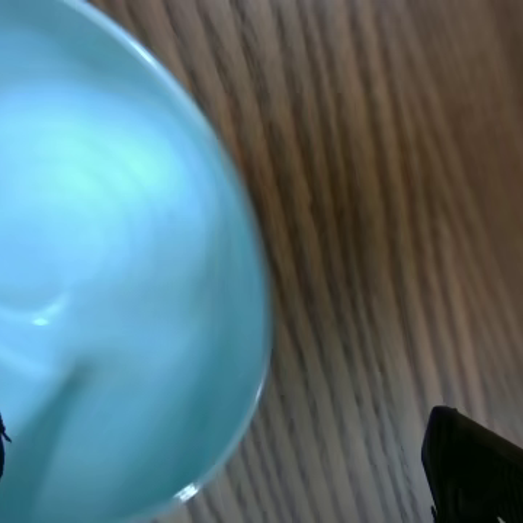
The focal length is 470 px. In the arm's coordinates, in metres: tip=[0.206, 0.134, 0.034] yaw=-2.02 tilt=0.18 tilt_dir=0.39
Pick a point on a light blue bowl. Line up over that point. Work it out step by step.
Light blue bowl: at (6, 262)
Going straight down, the gripper lands at: (234, 329)
Error right in the image: about -0.068 m
Error up in the image: about 0.017 m
Image right, in the arm's axes = (cos(yaw), sin(yaw)) = (cos(-2.02), sin(-2.02)) = (-0.434, -0.901)
Image up, in the arm's axes = (-sin(yaw), cos(yaw)) = (0.901, -0.434)
Move = error right * image right + error up * image up = -0.068 * (-0.434, -0.901) + 0.017 * (0.901, -0.434) = (0.045, 0.054) m
New position = tip + move = (0.206, 0.134) + (0.045, 0.054) = (0.251, 0.188) m
Distance to move = sqrt(0.045^2 + 0.054^2) = 0.070 m
Lined up to begin with (within 0.02 m)? 0.070 >= 0.02, so no
